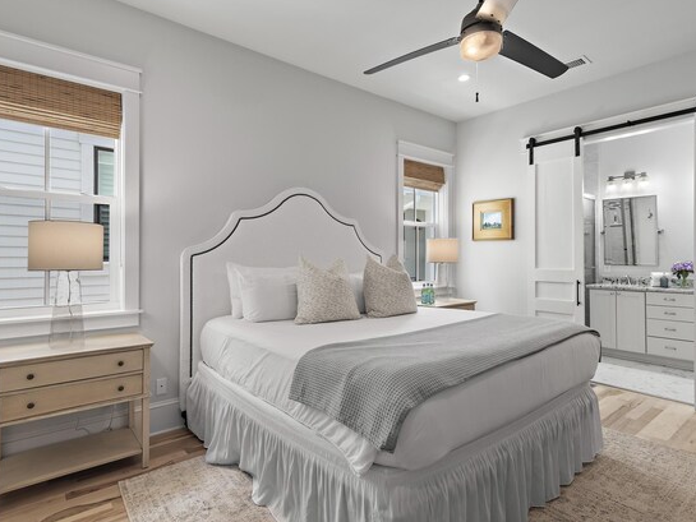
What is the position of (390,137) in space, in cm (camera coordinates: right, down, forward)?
(45, -133, 457)

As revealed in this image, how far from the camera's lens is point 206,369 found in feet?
9.27

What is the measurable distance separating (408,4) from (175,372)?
2981 mm

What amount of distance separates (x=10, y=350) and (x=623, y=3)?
4.25 metres

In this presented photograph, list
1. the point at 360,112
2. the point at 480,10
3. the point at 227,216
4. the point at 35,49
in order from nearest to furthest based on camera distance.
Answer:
the point at 480,10, the point at 35,49, the point at 227,216, the point at 360,112

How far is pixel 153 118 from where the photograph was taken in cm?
297

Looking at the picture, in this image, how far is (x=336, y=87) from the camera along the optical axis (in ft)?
13.4

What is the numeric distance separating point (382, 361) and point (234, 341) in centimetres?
115

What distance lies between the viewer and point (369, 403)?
1.52 m

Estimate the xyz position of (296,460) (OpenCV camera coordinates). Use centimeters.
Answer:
(-23, 89, 190)

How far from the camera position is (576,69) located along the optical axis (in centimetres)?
380

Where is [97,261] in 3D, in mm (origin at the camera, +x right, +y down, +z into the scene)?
(-1376, 0, 2369)

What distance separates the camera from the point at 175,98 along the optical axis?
10.1ft

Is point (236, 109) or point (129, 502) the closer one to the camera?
point (129, 502)

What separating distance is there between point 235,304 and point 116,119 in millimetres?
1451

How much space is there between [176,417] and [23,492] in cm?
93

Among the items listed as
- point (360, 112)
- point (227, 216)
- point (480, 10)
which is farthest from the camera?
point (360, 112)

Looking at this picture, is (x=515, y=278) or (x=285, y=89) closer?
(x=285, y=89)

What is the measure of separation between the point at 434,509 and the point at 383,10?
9.67 feet

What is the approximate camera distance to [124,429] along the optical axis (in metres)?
2.76

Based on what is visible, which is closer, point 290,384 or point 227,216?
point 290,384

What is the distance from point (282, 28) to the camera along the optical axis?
124 inches

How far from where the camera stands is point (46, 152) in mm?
2692
